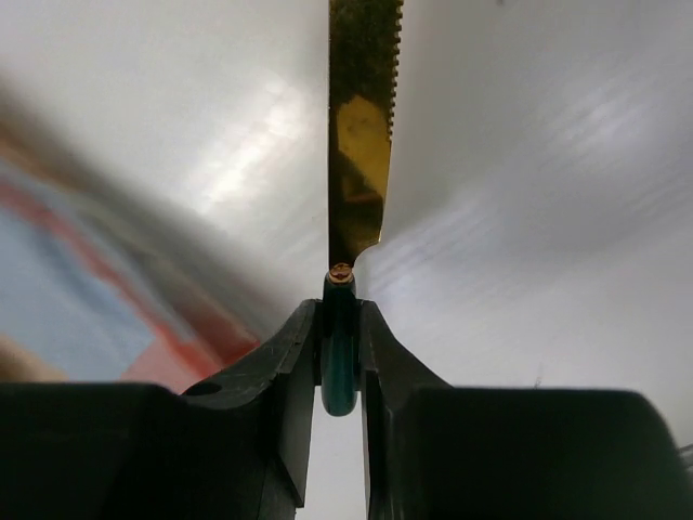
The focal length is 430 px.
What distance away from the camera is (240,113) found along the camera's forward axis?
0.14 meters

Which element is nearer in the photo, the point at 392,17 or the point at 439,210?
the point at 392,17

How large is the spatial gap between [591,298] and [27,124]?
0.22 metres

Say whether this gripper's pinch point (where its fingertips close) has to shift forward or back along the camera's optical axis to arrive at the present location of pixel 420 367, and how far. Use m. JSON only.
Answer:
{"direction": "back", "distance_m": 0.061}

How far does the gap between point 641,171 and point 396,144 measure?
0.08 m

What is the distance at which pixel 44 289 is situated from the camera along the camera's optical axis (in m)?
0.18

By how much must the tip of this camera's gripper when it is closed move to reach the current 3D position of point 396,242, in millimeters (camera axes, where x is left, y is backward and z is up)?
(-21, -14, 25)

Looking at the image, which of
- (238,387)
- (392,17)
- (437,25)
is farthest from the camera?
(437,25)

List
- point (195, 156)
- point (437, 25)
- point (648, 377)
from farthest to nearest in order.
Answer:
point (648, 377), point (195, 156), point (437, 25)

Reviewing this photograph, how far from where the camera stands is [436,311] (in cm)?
17.9

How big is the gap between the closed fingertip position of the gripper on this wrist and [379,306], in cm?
3.5

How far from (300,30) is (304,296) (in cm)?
10.1

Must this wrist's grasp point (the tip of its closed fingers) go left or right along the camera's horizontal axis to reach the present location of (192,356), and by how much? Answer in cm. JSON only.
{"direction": "left", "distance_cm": 5.4}

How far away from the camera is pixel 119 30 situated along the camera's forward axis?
0.440 ft

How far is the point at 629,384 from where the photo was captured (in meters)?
0.19

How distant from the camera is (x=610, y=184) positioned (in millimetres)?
144

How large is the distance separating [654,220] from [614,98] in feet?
0.16

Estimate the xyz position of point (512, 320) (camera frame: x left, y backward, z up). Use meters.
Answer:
(-0.066, -0.178, -0.026)

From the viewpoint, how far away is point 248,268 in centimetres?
17.7

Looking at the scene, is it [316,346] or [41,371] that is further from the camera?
[41,371]

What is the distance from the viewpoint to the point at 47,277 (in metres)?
0.17

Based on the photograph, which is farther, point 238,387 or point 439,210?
point 439,210

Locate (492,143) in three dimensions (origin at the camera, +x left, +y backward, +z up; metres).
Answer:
(-0.045, -0.141, 0.038)

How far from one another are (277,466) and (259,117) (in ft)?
0.37

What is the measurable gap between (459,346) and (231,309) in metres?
0.10

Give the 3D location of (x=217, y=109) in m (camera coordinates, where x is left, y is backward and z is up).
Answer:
(0.047, -0.144, 0.050)

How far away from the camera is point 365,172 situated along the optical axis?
0.12 metres
